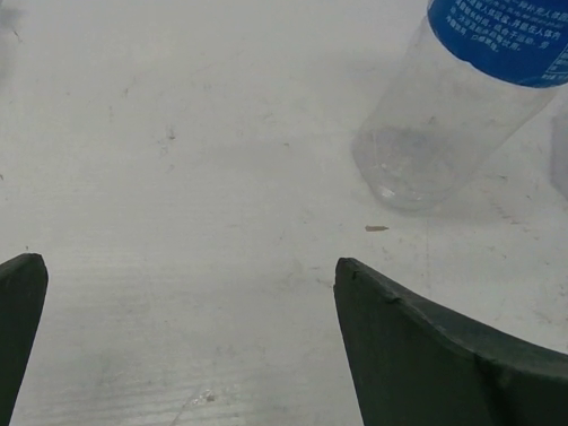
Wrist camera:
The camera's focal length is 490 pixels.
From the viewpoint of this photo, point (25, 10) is 31.4 cm away.
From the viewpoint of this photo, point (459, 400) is 8.1 cm away.
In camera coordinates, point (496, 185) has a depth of 30.5 cm.
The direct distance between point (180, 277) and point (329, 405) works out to 8.9 cm.
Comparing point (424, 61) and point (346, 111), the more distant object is point (346, 111).
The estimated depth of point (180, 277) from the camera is 23.5 cm.
